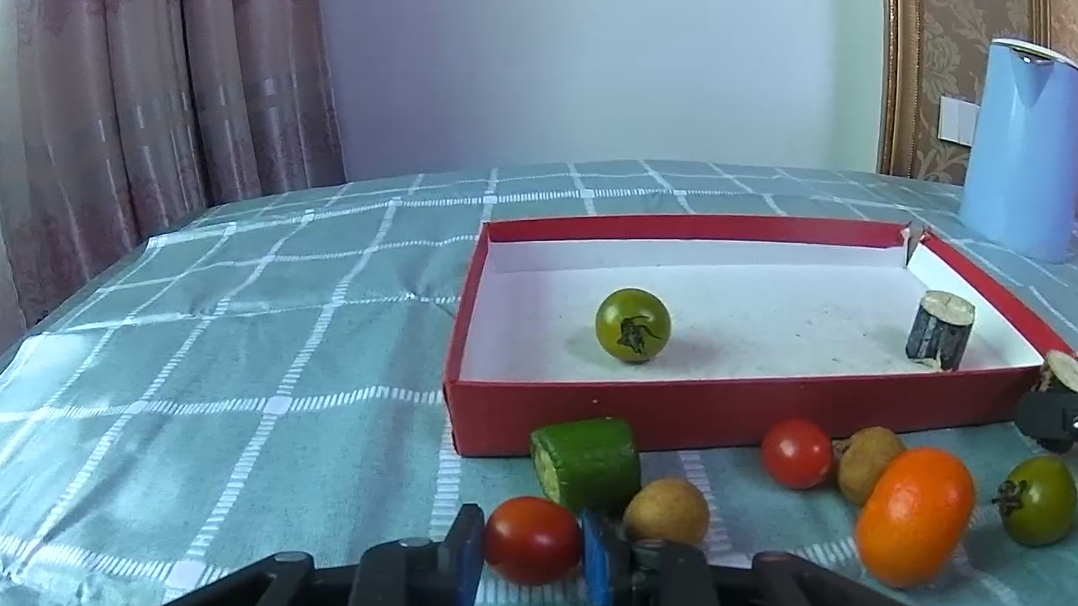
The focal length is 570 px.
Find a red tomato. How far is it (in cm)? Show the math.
Location: (532, 538)
Opposite edges: (533, 497), (533, 585)
Apparent span = 585 - 497 = 88 px
Real span ~ 2.3 cm
Depth = focal length * real span / apparent span = 570 * 2.3 / 88 = 14.9 cm
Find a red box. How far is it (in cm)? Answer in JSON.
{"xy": [790, 315], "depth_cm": 29.7}
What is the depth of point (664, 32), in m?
0.96
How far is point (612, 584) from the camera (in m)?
0.10
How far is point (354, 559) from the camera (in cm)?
17.0
